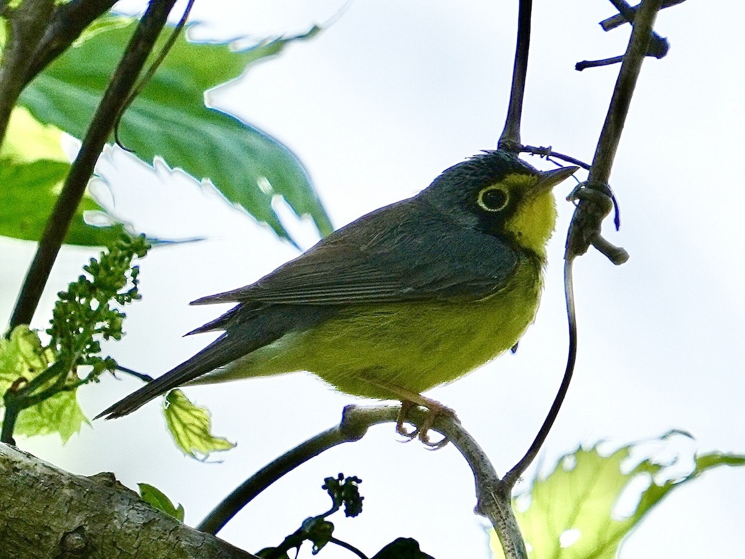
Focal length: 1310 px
Q: As seen in the photo, which lies farther from the camera: the serrated leaf located at (181, 119) or the bird located at (395, 295)?
a. the bird
b. the serrated leaf
A: a. the bird
Q: What's your best estimate of how long the bird located at (395, 295) is?
a. 24.9 cm
b. 15.0 cm
A: b. 15.0 cm
